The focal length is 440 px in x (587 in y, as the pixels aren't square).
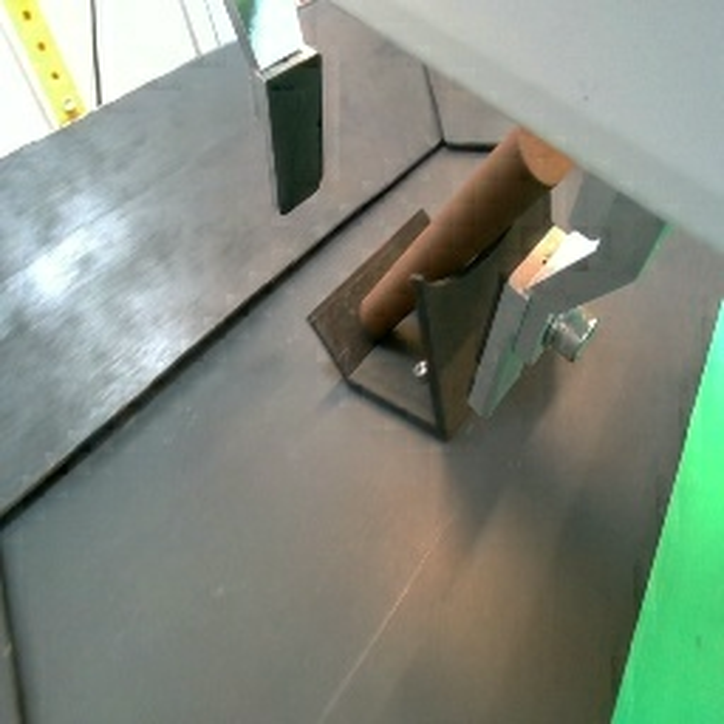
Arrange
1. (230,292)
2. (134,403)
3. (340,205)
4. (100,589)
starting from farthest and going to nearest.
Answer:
(340,205)
(230,292)
(134,403)
(100,589)

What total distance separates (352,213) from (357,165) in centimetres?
4.7

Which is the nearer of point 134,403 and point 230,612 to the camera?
point 230,612

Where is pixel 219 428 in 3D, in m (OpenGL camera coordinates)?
(-0.092, -0.033, -0.304)

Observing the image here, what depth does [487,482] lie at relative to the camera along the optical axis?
0.699 feet

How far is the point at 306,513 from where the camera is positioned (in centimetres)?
23.4

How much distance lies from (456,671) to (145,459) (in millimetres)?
234

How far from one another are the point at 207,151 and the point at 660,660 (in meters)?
0.436

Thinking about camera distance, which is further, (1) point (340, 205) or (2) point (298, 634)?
(1) point (340, 205)

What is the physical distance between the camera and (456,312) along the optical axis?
0.714 feet

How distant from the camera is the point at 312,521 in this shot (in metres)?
0.229

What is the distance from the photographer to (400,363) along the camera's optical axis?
27.9cm

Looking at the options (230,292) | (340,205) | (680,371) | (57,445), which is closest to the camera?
(680,371)

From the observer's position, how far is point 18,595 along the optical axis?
256 mm

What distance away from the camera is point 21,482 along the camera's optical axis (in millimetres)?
305

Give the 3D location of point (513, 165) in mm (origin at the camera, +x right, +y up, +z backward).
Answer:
(61, 57, -168)

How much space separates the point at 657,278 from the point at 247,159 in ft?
1.155

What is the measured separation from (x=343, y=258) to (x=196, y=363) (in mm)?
149

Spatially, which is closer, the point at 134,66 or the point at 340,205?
the point at 340,205

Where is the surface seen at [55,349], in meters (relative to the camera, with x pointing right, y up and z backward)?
(-0.228, 0.009, -0.335)

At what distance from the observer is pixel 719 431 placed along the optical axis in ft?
0.450

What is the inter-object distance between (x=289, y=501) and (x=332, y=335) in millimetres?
87

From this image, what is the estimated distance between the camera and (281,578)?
0.698 ft
